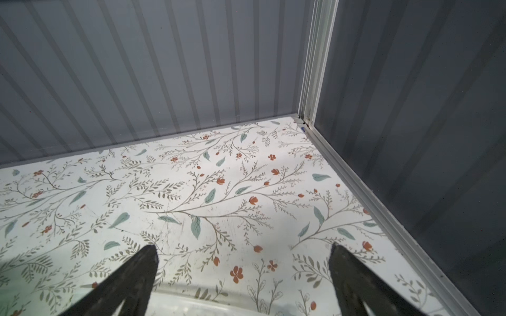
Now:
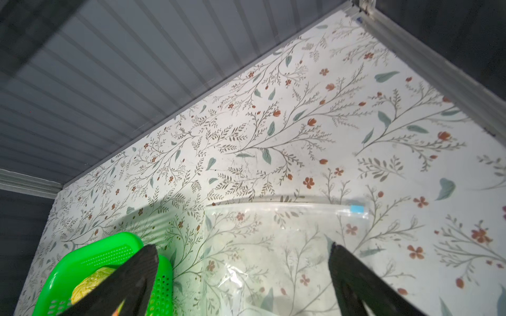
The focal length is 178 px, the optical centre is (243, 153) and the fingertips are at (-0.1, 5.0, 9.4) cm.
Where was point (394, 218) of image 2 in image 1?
out of view
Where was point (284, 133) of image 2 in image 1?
[223, 204]
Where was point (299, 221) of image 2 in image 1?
out of view
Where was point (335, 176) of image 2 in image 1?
[268, 271]
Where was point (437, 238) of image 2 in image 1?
out of view
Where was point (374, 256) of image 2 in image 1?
out of view
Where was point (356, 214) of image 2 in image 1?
out of view
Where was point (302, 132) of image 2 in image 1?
[242, 209]
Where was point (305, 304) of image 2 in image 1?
out of view
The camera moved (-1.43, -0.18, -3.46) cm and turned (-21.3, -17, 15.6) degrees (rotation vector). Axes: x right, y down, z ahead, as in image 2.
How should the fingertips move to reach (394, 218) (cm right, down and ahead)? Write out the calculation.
Same point in image 1: out of view, so can't triangulate
Estimated depth ≈ 21.7 cm
Right of the camera ≈ 18.5 cm
Down from the camera ≈ 7.4 cm
From the fingertips = (right, down, depth) - fingertips = (18.5, 7.4, 21.7) - (-0.1, 5.0, 9.4) = (18.6, 2.4, 12.3) cm
Is that point where the fingertips would close? no
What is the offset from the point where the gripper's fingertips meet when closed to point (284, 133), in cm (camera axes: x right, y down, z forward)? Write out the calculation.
Same point in image 1: (223, 204)
Lens distortion: small
Without the rotation = (223, 204) rotated by (21.3, 17, -15.6) degrees = (281, 133)
Parallax in x = 281 - 284 = -3 px, too small to triangulate
Estimated depth ≈ 33.6 cm
Right of the camera ≈ 7.7 cm
Down from the camera ≈ -3.6 cm
From the fingertips = (right, down, depth) - fingertips = (7.7, -3.6, 33.6) - (-0.1, 5.0, 9.4) = (7.8, -8.6, 24.2) cm
Is that point where the fingertips would close? no
